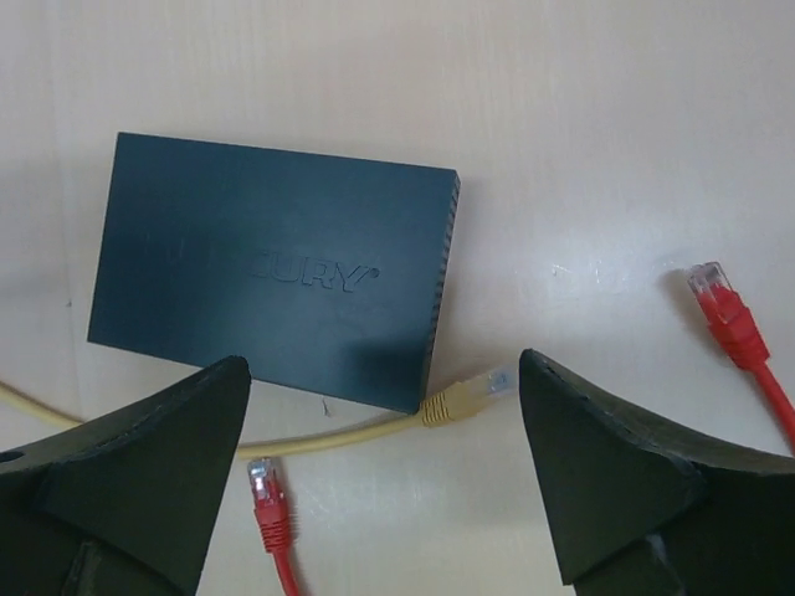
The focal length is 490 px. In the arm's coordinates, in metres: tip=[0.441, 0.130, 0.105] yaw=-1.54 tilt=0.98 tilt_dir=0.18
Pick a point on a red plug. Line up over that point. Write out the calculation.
Red plug: at (733, 325)
Going straight down, the gripper lands at: (414, 359)
Offset right in the image ~ 0.123 m
Offset up in the image ~ 0.012 m
Image right, in the arm's axes = (cos(yaw), sin(yaw)) = (cos(-1.54), sin(-1.54)) = (0.031, -1.000)
Image up, in the arm's axes = (-sin(yaw), cos(yaw)) = (1.000, 0.031)
Move = offset right * image right + offset up * image up = 0.123 * (0.031, -1.000) + 0.012 * (1.000, 0.031) = (0.016, -0.123) m
Goal = tip + move = (0.441, 0.130) + (0.016, -0.123) = (0.457, 0.007) m
Length of the move = sqrt(0.016**2 + (-0.123)**2) = 0.124 m
Lined up before moving (within 0.02 m)? 0.124 >= 0.02, so no
